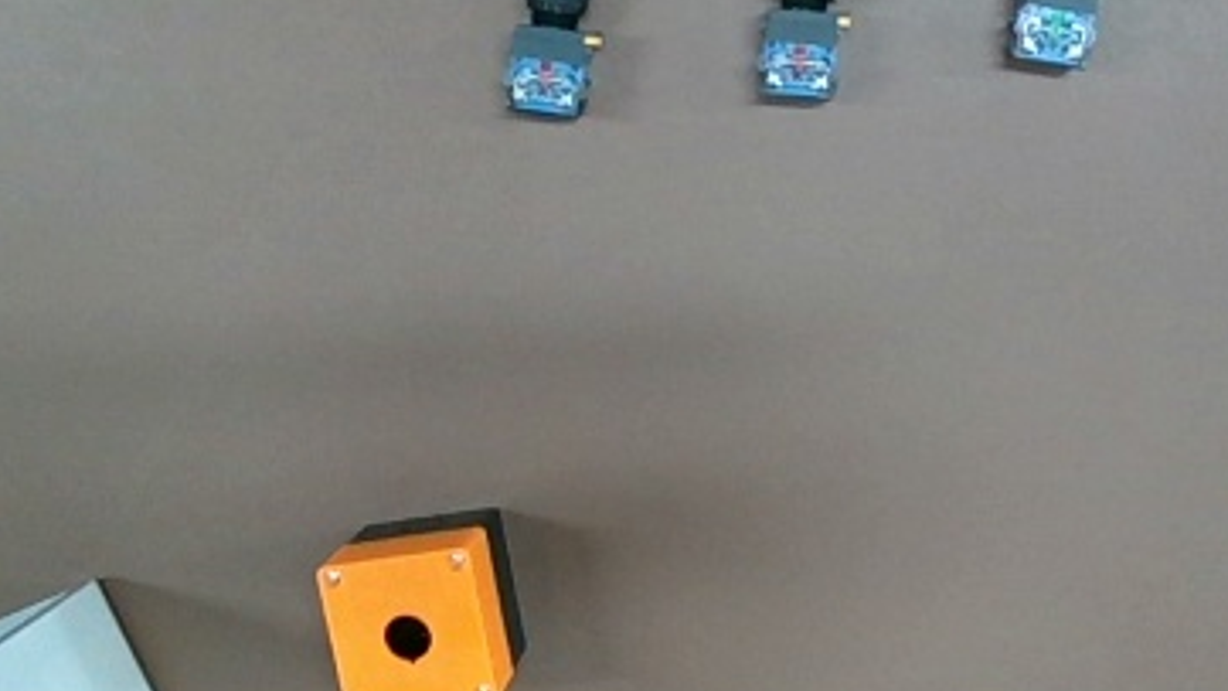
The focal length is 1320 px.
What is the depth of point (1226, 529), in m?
0.655
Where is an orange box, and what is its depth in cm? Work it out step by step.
Pixel: (420, 590)
Opposite edges: (331, 636), (514, 600)
Apparent size = √((514 - 331)² + (636 - 600)²) = 187 px
True size ≈ 8.4 cm
Depth = focal length · true size / apparent size = 1320 · 8.4 / 187 = 59.3 cm
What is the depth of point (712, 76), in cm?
62.5
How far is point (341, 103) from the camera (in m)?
0.629
